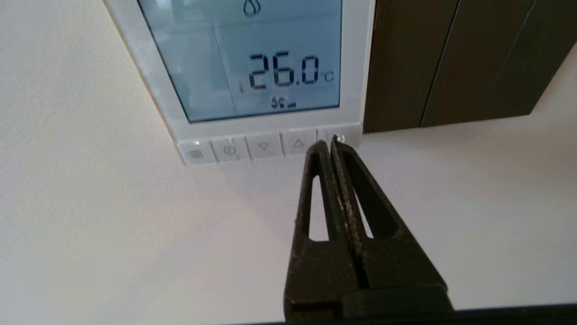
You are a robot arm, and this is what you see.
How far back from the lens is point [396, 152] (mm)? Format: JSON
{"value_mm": 167}
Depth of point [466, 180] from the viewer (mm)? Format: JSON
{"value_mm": 187}
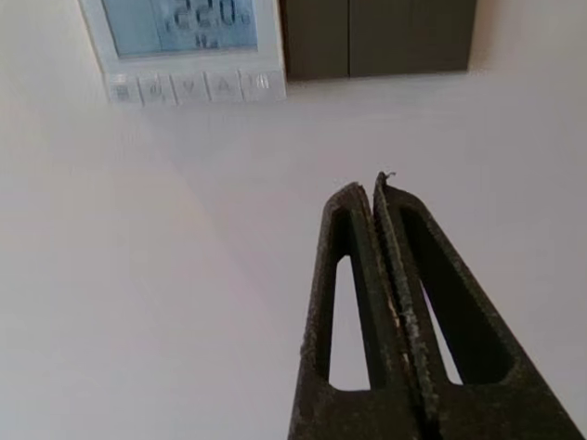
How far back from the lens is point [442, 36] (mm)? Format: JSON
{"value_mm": 280}
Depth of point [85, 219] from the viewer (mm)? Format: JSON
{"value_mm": 372}
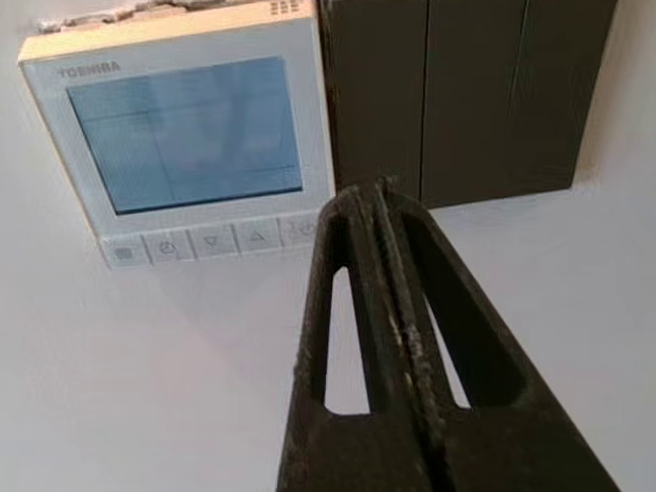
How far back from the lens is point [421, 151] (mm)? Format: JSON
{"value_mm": 221}
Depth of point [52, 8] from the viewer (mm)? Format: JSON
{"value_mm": 186}
